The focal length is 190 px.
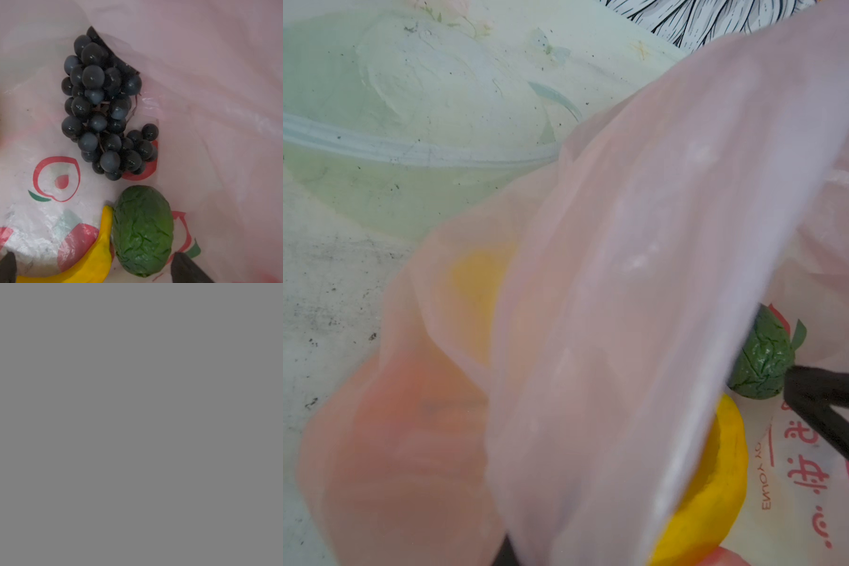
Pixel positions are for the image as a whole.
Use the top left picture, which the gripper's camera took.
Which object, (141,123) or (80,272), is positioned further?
(141,123)

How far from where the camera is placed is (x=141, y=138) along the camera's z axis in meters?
0.20

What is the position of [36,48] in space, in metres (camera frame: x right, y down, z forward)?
(-0.118, -0.098, 0.197)

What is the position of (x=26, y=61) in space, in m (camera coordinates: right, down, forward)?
(-0.127, -0.083, 0.191)

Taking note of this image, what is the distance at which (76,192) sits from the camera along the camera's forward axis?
0.19m

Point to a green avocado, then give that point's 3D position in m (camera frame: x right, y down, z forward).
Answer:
(143, 231), at (0.000, 0.068, 0.155)

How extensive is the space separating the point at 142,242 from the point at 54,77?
17.8cm

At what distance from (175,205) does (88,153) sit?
0.12m

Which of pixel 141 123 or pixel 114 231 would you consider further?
pixel 141 123

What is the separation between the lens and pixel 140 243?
0.501 ft

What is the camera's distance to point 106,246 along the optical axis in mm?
177

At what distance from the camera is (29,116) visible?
0.18 meters

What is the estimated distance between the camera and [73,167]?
0.19 metres

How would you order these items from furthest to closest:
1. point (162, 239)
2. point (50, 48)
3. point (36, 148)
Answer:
point (50, 48) → point (36, 148) → point (162, 239)

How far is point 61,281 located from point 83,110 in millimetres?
148

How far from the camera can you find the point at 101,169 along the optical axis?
0.18 m

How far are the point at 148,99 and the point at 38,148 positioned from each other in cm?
13.3

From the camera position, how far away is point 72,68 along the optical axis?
0.16 meters
